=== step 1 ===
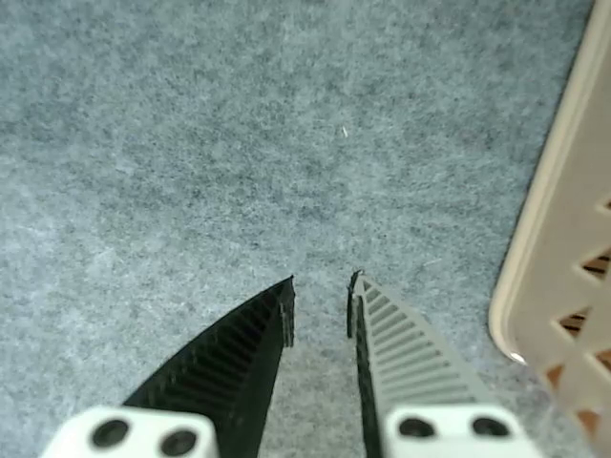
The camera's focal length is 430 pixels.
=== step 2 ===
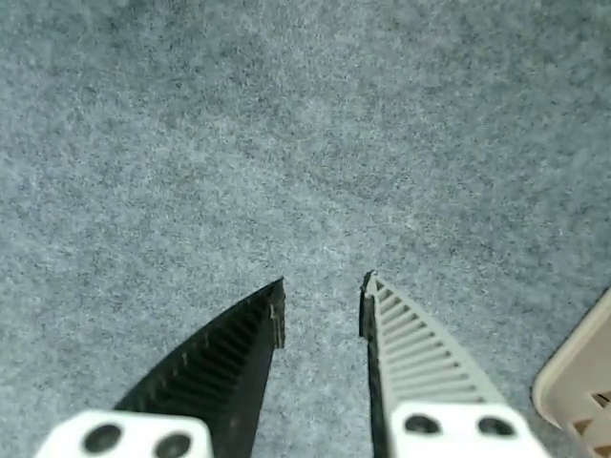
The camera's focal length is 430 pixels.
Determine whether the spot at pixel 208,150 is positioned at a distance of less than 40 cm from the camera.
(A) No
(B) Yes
B
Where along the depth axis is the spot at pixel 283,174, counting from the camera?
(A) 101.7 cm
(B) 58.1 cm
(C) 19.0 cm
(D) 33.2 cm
C
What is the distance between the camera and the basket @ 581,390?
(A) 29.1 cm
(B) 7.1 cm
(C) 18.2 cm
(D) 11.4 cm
C
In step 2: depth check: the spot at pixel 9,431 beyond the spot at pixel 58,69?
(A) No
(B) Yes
B
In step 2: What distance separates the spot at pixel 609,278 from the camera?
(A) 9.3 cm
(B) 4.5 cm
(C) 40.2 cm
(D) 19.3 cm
D
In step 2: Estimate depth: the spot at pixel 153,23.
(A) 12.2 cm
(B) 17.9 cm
B
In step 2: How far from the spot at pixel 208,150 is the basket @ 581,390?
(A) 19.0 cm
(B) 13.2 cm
A
